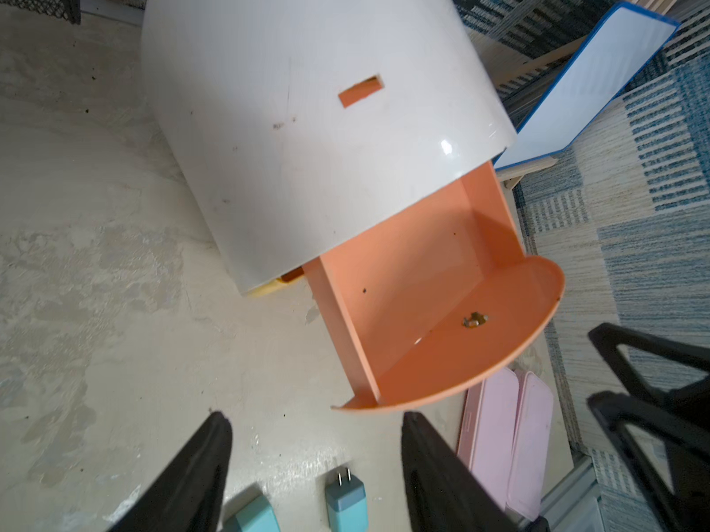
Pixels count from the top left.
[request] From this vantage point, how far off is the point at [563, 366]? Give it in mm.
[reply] about 721 millimeters
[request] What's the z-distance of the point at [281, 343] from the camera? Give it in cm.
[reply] about 34.1 centimeters
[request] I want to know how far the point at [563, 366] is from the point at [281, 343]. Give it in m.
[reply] about 0.670 meters
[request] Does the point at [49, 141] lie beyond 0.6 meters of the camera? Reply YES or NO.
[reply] NO
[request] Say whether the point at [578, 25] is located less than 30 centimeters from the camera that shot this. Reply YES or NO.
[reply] NO
